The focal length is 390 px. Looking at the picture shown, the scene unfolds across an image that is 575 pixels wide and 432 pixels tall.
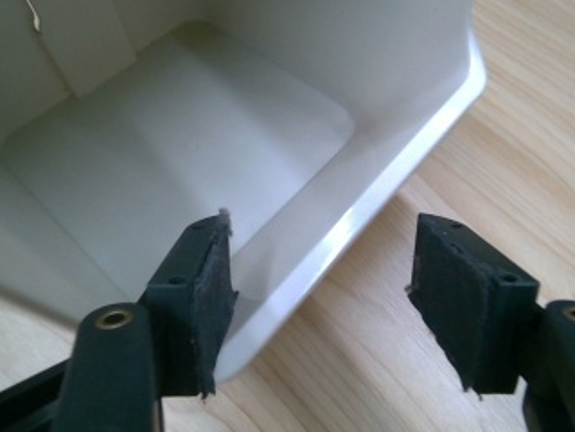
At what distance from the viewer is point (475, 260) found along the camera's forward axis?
0.245 feet

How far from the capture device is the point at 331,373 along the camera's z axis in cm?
13.8

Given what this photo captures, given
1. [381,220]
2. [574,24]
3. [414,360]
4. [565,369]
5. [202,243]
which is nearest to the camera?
[565,369]

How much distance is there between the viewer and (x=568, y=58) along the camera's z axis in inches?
8.31

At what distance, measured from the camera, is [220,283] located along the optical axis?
0.083 metres

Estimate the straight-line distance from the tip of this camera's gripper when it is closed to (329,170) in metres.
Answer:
0.060

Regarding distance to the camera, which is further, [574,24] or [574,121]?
[574,24]

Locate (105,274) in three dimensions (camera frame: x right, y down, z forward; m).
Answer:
(-0.068, 0.022, 0.146)

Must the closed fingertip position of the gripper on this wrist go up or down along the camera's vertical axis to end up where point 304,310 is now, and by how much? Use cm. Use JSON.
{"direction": "down", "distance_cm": 2.9}

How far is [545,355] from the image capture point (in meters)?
0.063

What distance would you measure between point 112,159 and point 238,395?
0.375 ft

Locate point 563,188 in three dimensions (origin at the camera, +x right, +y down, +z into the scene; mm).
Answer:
(123, -12, 172)

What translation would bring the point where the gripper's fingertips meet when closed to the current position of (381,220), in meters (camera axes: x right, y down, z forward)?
(0.031, -0.005, 0.054)

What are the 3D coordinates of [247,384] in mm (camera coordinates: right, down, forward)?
(-14, 59, 136)

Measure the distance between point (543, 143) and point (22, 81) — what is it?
0.791 ft

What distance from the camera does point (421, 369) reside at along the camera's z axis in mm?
138

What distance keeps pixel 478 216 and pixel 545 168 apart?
1.73 inches

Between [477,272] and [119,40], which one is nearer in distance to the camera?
[477,272]

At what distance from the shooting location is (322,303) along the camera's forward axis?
0.149m

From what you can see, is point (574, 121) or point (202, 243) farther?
point (574, 121)

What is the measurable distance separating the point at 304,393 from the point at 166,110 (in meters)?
0.139

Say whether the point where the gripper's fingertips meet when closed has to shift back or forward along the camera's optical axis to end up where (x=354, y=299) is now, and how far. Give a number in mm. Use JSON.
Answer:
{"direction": "forward", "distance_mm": 38}

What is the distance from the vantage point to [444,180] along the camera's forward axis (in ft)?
0.575

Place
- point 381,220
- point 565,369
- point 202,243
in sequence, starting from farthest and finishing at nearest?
point 381,220, point 202,243, point 565,369

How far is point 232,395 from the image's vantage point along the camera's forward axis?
135mm

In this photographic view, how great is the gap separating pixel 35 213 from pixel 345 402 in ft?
0.460

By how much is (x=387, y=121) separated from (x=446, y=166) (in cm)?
3.7
